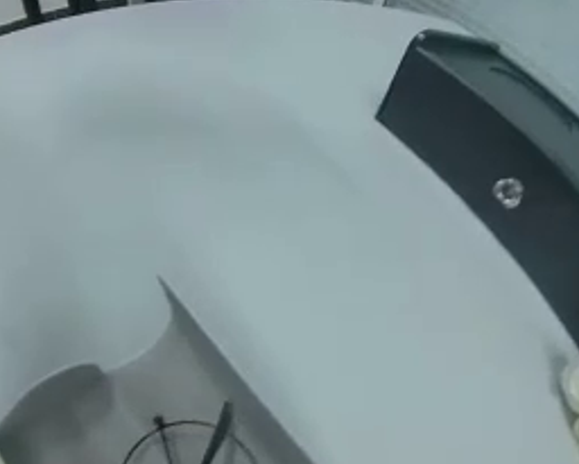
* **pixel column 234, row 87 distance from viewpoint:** 29.6 centimetres.
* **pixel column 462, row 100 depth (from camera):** 25.7 centimetres.
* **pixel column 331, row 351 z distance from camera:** 16.6 centimetres.
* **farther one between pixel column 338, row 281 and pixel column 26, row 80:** Pixel column 26, row 80.
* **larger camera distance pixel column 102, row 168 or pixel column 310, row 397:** Pixel column 102, row 168.
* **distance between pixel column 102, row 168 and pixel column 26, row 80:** 15.9 centimetres.
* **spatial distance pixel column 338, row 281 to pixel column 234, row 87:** 19.5 centimetres.
